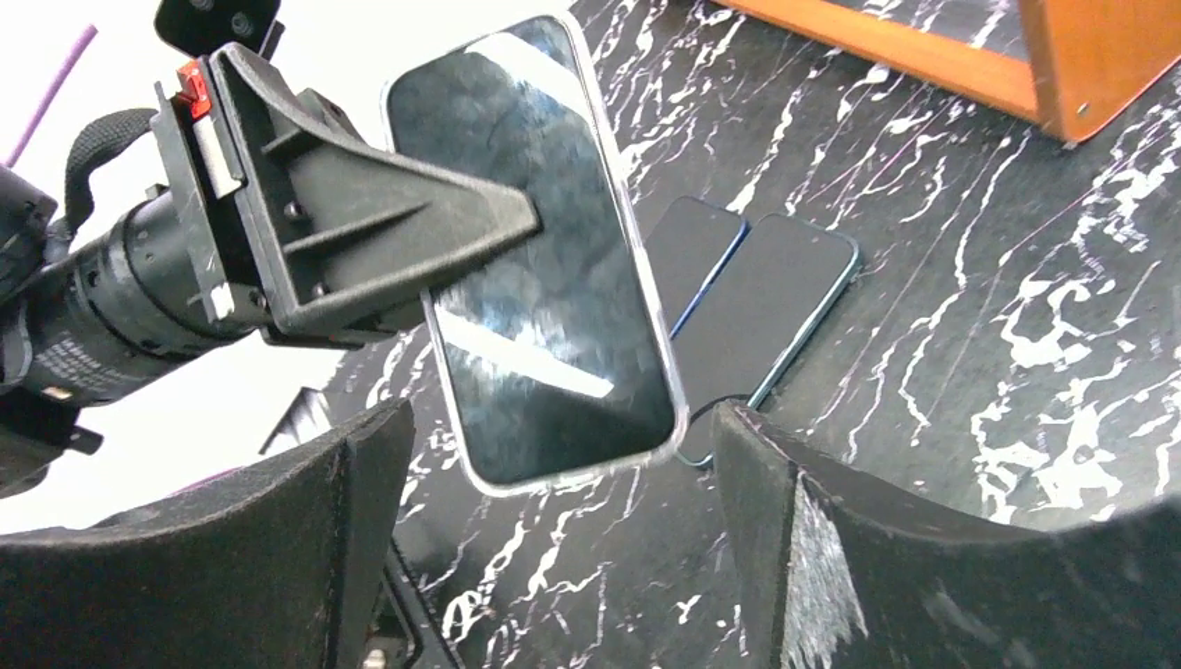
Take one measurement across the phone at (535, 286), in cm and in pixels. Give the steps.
True size: about 14.7 cm
Opposite edges: (470, 40), (586, 479)
Size in pixels = sqrt((586 - 470)^2 + (479 - 40)^2) = 454 px
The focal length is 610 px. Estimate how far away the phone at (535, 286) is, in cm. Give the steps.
Distance from the camera = focal length * true size / size in pixels = 610 * 14.7 / 454 = 19.8 cm
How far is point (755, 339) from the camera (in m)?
0.331
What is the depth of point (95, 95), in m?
0.500
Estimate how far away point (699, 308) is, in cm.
36.4
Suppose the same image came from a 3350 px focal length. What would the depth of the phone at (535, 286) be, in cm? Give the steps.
Distance from the camera = focal length * true size / size in pixels = 3350 * 14.7 / 454 = 108.5 cm
